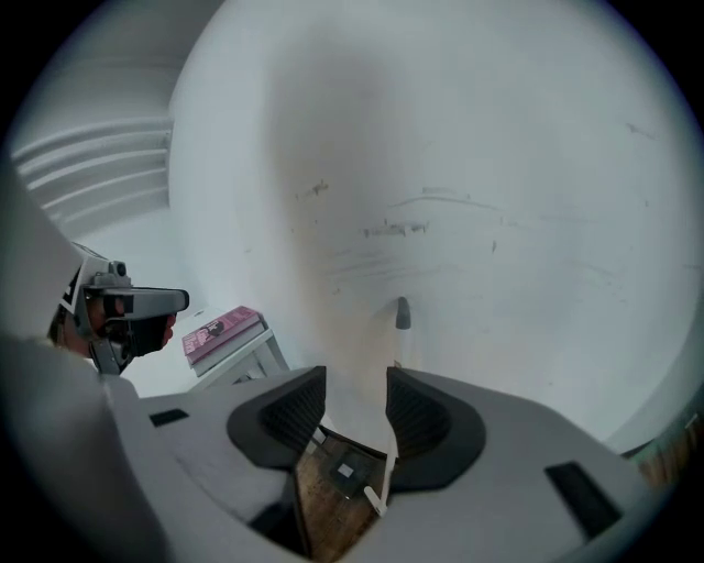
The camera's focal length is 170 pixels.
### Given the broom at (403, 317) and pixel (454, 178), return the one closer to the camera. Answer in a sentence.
Out of the broom at (403, 317) and pixel (454, 178), closest to the camera is pixel (454, 178).

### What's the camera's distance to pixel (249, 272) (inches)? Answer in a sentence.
Seen from the camera, pixel (249, 272) lies at a depth of 17.1 in.

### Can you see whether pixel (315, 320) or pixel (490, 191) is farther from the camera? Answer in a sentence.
When pixel (315, 320) and pixel (490, 191) are compared by camera distance, the farther is pixel (315, 320).

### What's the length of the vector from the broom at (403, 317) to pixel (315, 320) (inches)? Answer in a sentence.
The estimated distance from pixel (315, 320) to the broom at (403, 317) is 8.1 in.

